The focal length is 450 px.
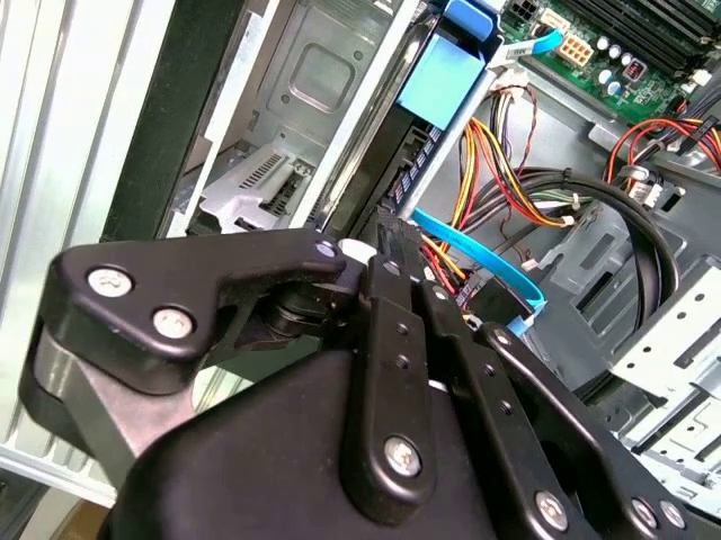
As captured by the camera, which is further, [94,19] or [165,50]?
[94,19]

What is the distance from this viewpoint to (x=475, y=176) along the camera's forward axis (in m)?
0.254

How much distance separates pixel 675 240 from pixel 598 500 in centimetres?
20.9

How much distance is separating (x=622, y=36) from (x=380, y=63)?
7.77 inches

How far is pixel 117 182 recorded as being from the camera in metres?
0.158

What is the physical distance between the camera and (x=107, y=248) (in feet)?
0.248

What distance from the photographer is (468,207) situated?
260 millimetres

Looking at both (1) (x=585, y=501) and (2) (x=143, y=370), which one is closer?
(2) (x=143, y=370)

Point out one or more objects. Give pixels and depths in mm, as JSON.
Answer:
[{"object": "disk", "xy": [411, 158], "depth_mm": 173}]

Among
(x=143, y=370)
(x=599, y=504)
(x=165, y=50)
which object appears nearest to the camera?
(x=143, y=370)

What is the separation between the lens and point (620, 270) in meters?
0.337

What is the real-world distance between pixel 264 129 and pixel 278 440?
0.928 feet

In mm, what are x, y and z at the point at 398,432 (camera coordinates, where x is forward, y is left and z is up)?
(67, -6, -25)

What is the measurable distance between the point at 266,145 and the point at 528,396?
0.252 metres

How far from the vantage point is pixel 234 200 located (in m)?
0.203

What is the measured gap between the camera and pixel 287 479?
2.32 inches

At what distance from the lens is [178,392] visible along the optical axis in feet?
0.231

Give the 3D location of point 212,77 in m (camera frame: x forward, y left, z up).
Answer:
(0.143, 0.047, 0.061)
